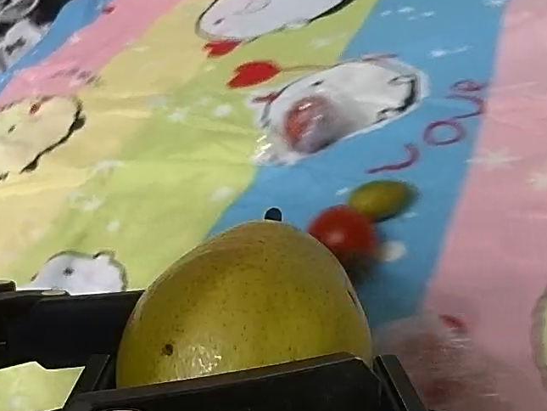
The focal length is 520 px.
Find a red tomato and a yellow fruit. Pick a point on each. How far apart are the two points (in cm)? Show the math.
Red tomato: at (339, 225), depth ≈ 22.3 cm
Yellow fruit: at (259, 294), depth ≈ 9.6 cm
Difference across the image ≈ 4.1 cm
Depth difference = 22.3 - 9.6 = 12.7 cm
Total distance = sqrt(difference across the image^2 + depth difference^2) = sqrt(4.1^2 + 12.7^2) = 13.3 cm
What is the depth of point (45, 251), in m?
0.316
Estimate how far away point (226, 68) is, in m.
0.416
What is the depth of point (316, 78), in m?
0.361
